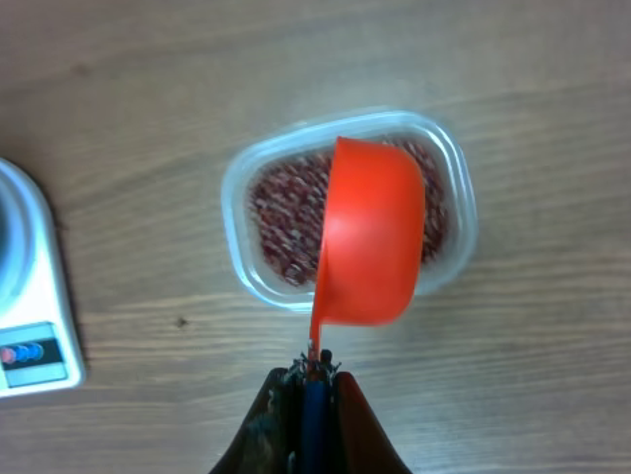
**Question:** What is the distance between the camera and the surface at x=307, y=327? A rough figure will do. Don't use digits.
**Answer:** Three hundred sixty millimetres

**Question:** Could you figure out which of the surface at x=525, y=112 and the surface at x=132, y=294 is farther away?
**Answer:** The surface at x=132, y=294

**Question:** Which sits closer to the camera, the surface at x=405, y=53 or the surface at x=20, y=341, in this frame?
**Answer:** The surface at x=405, y=53

